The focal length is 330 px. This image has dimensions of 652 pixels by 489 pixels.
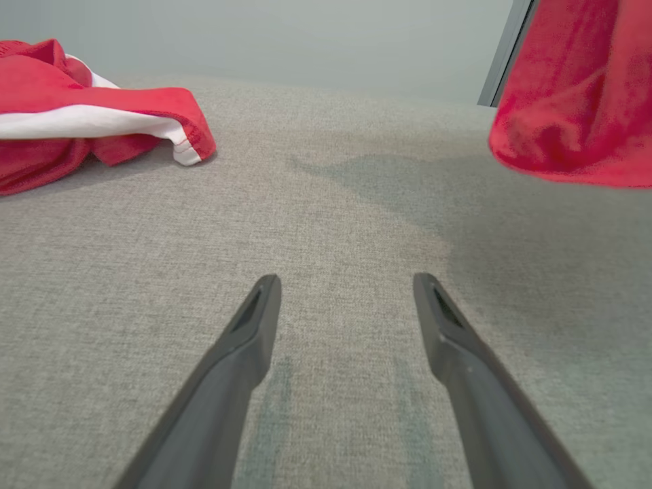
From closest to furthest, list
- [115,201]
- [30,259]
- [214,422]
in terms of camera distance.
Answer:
[214,422], [30,259], [115,201]

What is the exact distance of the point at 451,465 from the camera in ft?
0.355

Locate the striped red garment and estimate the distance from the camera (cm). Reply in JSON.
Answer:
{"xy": [24, 129], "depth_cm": 17.6}

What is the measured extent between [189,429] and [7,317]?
5.33 inches

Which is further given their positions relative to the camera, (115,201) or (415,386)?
(115,201)

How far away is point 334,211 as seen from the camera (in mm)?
194

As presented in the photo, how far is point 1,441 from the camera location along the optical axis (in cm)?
11.1

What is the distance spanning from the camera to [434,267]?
0.167 metres

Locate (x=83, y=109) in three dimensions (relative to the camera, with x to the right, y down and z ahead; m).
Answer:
(-0.129, -0.072, 0.186)

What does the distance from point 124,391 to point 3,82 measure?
8.32 inches

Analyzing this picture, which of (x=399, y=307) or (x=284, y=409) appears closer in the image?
(x=284, y=409)

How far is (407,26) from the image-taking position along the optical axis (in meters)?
0.577

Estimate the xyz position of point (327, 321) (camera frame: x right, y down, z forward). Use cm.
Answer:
(0.0, 3.4, 14.4)

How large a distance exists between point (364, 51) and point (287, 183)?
51.2 cm

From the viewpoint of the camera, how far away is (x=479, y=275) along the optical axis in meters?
0.164

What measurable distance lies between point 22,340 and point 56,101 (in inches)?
5.24

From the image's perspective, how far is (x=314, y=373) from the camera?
12.9cm

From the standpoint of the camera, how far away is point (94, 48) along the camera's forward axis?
0.632 meters
